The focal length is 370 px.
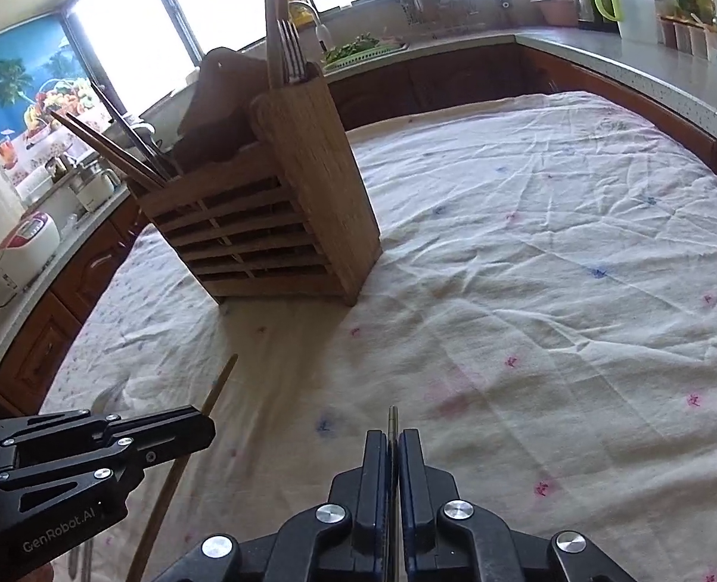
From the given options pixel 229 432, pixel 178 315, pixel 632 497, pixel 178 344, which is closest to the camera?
pixel 632 497

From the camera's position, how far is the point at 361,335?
209 mm

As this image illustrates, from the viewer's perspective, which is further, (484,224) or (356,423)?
(484,224)

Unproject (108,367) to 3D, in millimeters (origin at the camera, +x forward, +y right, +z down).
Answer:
(311, -262, 67)

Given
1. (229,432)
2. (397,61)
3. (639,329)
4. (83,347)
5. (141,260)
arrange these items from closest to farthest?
(639,329), (229,432), (83,347), (141,260), (397,61)

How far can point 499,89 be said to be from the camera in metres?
0.994

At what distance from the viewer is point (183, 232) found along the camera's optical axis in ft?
0.799

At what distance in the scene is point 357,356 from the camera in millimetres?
199

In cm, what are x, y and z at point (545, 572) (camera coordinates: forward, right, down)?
(5.0, 3.7, 5.5)

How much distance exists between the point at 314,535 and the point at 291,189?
0.159 m

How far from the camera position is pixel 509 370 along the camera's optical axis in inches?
6.18

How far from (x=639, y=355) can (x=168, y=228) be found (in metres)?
0.306

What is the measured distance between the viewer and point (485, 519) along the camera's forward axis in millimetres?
65

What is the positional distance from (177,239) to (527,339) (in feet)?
0.802

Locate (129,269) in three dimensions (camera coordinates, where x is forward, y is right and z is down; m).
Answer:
(0.505, -0.366, -0.047)

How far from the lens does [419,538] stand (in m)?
0.064

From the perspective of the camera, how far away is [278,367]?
21.5cm

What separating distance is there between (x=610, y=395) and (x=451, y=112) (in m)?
0.418

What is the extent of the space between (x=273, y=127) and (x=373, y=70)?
1.072 meters

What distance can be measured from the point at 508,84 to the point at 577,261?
1074mm

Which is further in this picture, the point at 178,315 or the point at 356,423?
the point at 178,315

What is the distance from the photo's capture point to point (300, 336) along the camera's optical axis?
0.228m

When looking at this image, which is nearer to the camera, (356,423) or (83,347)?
(356,423)
